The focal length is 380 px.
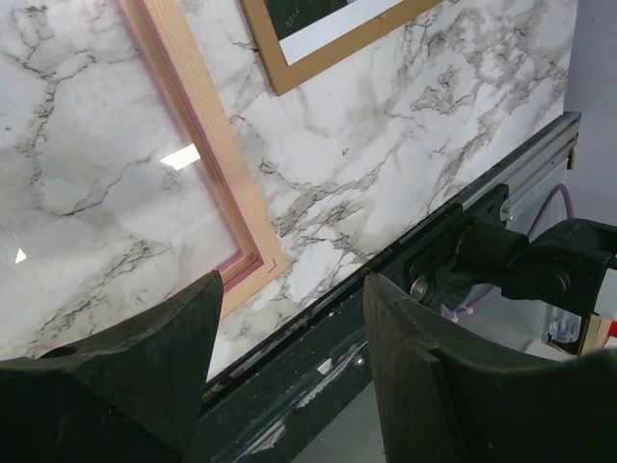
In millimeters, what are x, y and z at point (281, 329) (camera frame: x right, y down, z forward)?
(-23, 74, 298)

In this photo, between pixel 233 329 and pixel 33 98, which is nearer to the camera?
pixel 33 98

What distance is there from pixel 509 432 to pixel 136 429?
0.217 ft

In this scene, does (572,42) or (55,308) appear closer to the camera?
(55,308)

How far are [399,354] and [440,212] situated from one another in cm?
32.9

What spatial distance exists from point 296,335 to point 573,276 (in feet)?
0.80

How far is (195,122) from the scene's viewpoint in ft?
0.62

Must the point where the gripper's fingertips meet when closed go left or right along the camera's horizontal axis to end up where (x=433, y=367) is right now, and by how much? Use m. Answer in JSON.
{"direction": "right", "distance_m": 0.029}

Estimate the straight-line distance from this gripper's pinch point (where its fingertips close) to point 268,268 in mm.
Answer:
96

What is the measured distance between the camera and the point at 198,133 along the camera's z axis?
19.5 cm

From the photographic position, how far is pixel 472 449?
6.0 cm

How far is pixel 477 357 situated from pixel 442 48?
319 mm

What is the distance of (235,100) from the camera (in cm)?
21.6

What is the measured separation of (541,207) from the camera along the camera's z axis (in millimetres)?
577

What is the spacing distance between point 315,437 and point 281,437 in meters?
0.05

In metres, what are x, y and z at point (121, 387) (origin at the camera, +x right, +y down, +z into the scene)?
(-0.034, 0.027, 0.067)

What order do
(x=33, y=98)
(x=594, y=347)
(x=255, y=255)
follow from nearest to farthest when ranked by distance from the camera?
(x=33, y=98), (x=255, y=255), (x=594, y=347)

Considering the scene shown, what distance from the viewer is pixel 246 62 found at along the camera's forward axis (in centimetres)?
21.3

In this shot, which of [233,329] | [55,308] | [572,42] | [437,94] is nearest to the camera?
[55,308]

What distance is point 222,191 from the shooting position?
22.7 centimetres

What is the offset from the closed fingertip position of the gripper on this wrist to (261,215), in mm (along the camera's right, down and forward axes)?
(-23, -31, 78)

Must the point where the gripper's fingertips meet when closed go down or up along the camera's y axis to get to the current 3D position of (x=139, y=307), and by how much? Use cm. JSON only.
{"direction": "down", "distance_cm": 2.2}

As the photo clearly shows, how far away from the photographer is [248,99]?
22.0 centimetres

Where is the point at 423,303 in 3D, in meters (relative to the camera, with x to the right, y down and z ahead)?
(0.121, 0.072, 0.404)

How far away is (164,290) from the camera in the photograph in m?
0.22

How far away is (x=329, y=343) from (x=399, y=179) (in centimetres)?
16.1
